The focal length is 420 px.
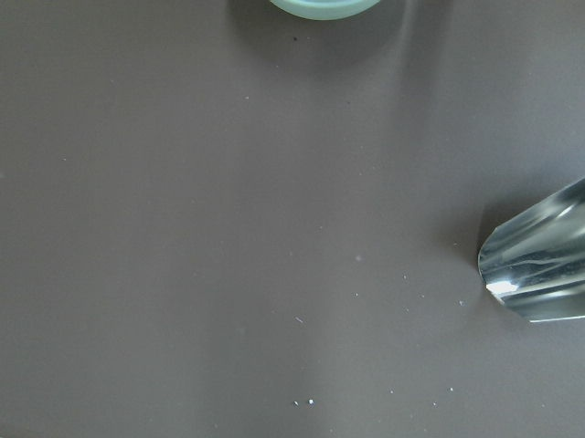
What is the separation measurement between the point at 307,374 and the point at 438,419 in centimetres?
10.0

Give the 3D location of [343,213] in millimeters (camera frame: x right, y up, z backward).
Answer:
(37, 3, -318)

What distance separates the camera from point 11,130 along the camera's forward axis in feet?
1.118

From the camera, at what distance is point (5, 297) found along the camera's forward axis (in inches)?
13.24

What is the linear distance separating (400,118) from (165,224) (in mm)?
197

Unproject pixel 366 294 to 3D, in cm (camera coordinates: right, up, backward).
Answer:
(5.4, -5.7, -31.4)

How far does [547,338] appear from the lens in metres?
0.303

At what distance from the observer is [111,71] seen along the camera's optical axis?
1.102 ft

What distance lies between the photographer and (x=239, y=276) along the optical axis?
32.2cm

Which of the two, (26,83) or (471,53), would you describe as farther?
(26,83)

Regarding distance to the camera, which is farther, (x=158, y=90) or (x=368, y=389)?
(x=158, y=90)

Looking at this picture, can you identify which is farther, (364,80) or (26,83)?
(26,83)

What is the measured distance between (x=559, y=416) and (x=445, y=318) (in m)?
0.105

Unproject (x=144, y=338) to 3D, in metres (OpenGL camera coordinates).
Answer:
(-0.115, -0.093, -0.326)

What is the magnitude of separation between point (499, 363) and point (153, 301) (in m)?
0.262

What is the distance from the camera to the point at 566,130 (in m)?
0.307

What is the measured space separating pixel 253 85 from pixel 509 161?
200 millimetres

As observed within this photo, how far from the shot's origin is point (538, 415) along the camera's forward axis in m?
0.302

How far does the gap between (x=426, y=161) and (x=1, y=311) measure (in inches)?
13.89

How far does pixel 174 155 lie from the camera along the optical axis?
33.0cm

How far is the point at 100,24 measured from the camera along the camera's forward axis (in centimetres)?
33.8
